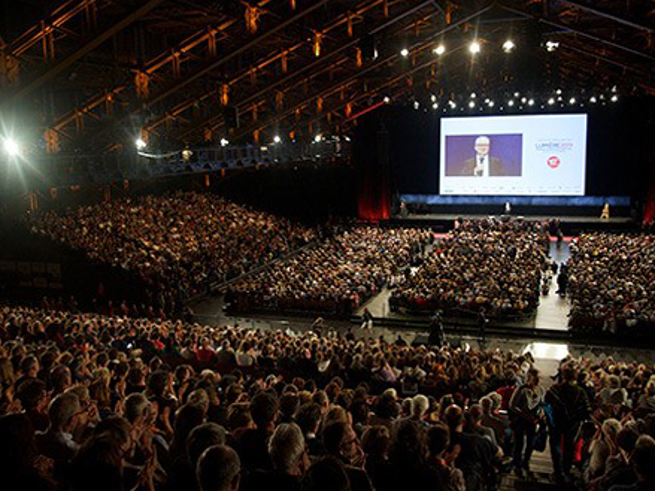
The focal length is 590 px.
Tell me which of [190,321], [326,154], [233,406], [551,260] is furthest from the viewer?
[326,154]

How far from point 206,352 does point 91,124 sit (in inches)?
605

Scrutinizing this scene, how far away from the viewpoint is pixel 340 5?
21.9m

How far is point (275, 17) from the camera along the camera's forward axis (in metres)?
18.3

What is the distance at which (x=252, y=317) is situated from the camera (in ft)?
68.6

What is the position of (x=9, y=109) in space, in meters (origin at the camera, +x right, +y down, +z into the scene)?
(-8.74, -3.73, 15.80)

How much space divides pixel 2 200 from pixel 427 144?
24414 mm

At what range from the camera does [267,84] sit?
849 inches

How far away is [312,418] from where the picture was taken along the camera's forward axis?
436cm

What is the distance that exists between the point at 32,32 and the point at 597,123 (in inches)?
1199

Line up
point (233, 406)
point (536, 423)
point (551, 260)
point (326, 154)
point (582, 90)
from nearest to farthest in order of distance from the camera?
point (233, 406) < point (536, 423) < point (551, 260) < point (582, 90) < point (326, 154)

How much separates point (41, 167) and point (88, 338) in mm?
8106

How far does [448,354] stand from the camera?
11.7m

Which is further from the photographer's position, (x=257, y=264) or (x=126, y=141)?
(x=257, y=264)

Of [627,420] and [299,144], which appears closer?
[627,420]

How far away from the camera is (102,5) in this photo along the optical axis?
1781cm

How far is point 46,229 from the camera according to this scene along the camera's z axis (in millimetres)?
21620

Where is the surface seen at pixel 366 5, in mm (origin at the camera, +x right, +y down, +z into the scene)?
(1297, -8050, 19719)

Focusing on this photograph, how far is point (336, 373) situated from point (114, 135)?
13.9 metres

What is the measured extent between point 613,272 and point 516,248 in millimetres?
4621

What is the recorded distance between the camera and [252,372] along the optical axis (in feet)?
31.6

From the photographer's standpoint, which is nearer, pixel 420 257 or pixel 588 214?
pixel 420 257

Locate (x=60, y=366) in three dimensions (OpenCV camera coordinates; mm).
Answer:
(-2575, 1165, 5647)
